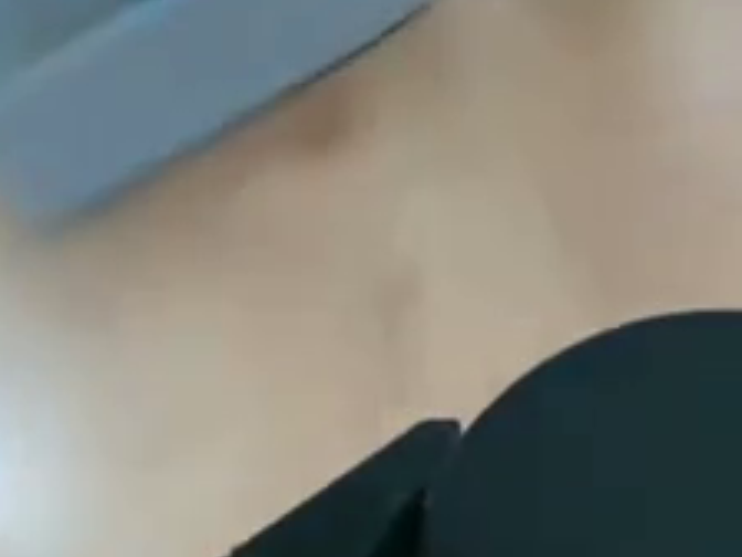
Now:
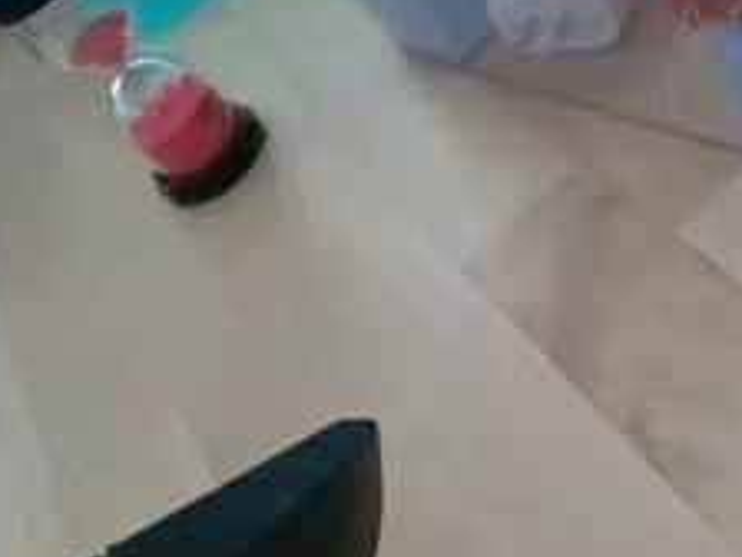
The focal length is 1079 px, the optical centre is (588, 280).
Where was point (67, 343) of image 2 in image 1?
hidden
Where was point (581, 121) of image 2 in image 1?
out of view
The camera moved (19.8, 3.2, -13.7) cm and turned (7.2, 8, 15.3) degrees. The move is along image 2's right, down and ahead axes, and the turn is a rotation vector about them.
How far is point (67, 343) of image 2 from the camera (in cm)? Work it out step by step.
Same point in image 1: hidden, so can't triangulate
Depth by eye ~ 38.1 cm
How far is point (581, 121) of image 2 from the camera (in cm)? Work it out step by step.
Same point in image 1: out of view, so can't triangulate
Depth by eye ~ 33.4 cm
